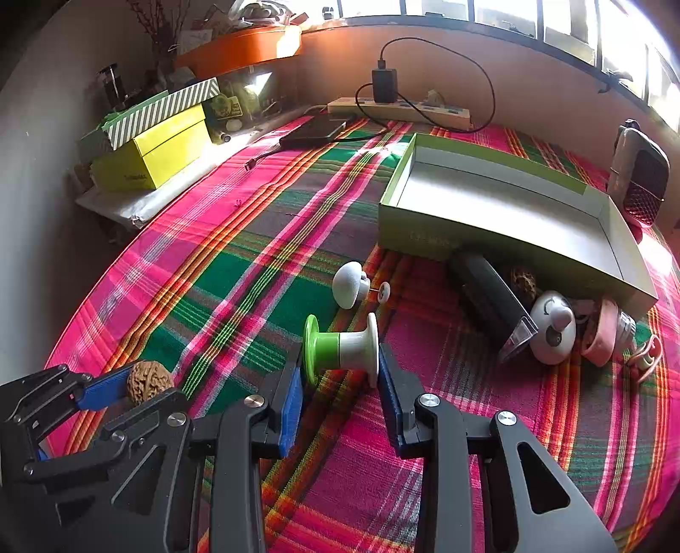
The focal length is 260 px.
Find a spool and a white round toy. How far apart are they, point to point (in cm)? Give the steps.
Spool: pixel (327, 350), depth ≈ 10.5 cm
White round toy: pixel (551, 346), depth ≈ 10.1 cm
Gap across the image ≈ 11.7 cm
Depth gap = 10.5 - 10.1 = 0.4 cm
Total distance = √(gap across the image² + depth gap²) = √(11.7² + 0.4²) = 11.7 cm
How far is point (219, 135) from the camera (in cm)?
41.9
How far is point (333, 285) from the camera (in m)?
0.141
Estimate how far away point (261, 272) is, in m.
0.175
